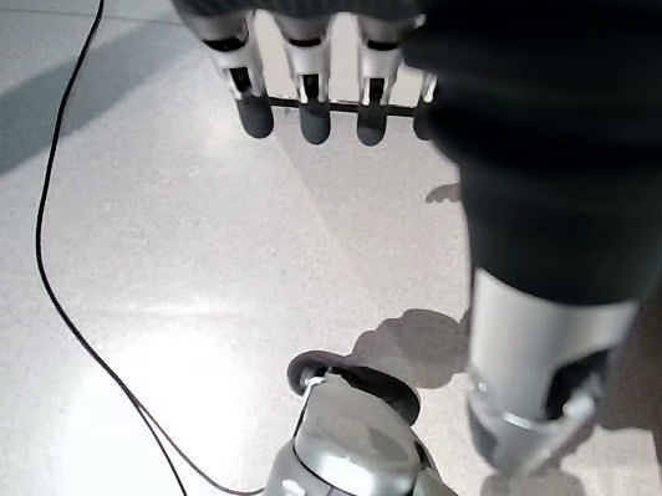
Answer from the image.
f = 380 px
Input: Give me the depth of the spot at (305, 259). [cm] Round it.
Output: Approx. 58 centimetres
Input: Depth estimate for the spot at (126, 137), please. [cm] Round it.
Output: Approx. 64 centimetres
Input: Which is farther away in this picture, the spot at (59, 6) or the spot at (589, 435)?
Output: The spot at (59, 6)
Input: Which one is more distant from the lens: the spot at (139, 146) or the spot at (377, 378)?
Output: The spot at (139, 146)
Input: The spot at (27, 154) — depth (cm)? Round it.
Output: Approx. 63 centimetres
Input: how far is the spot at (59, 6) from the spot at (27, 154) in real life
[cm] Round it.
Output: Approx. 30 centimetres
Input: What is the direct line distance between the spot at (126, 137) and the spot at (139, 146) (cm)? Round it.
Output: Approx. 3 centimetres
